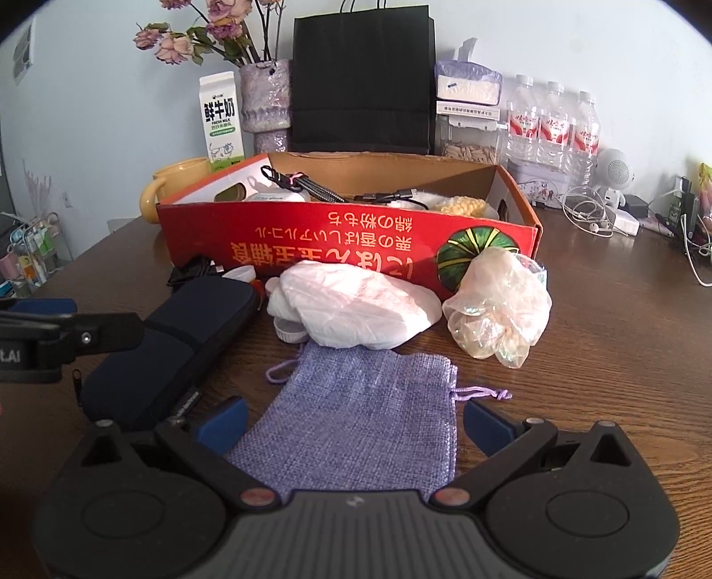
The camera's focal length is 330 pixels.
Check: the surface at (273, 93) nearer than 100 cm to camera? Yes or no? Yes
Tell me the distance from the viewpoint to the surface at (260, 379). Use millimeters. Around 188 mm
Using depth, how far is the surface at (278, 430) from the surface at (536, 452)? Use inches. Around 4.7 in
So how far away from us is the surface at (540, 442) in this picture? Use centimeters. Around 7.2 cm
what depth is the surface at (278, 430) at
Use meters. Around 0.153 m
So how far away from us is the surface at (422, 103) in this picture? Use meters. Around 0.440 m
